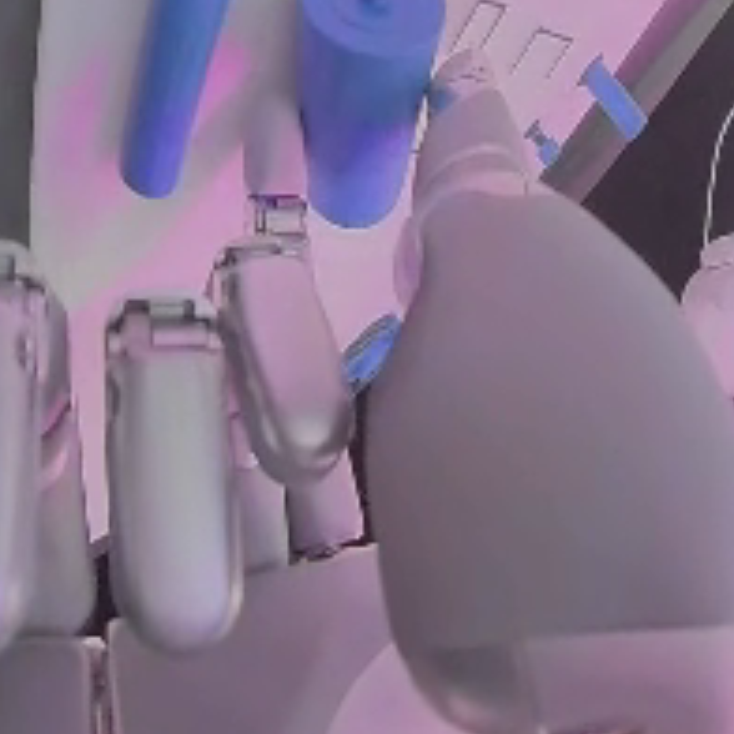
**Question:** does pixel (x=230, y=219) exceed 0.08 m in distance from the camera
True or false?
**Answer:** True.

